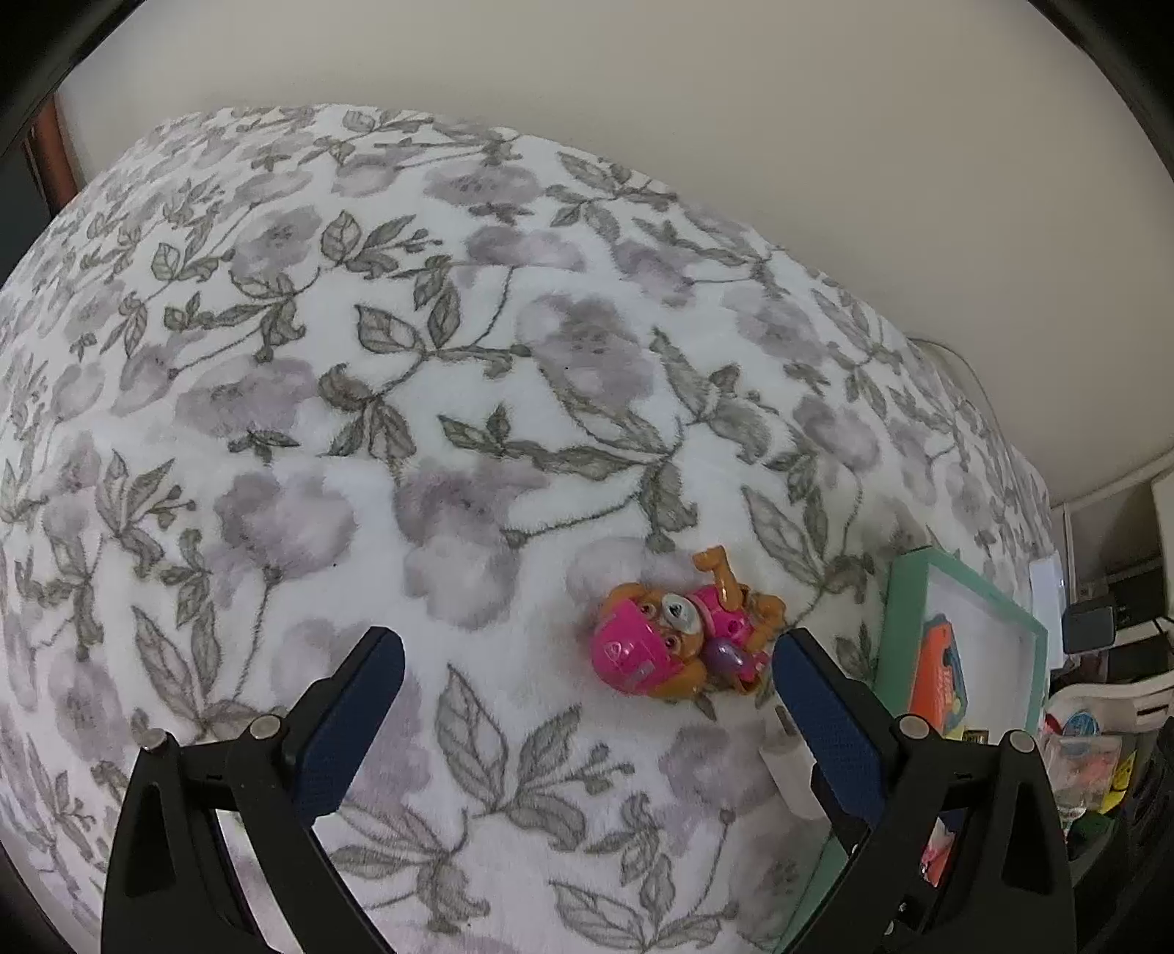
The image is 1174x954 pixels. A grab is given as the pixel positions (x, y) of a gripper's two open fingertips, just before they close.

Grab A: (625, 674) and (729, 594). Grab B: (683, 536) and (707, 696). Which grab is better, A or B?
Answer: B

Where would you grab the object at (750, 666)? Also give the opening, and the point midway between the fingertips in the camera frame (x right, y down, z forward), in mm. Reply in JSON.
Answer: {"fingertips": [[674, 724], [695, 529]], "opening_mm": 81, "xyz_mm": [41, 48, 173]}

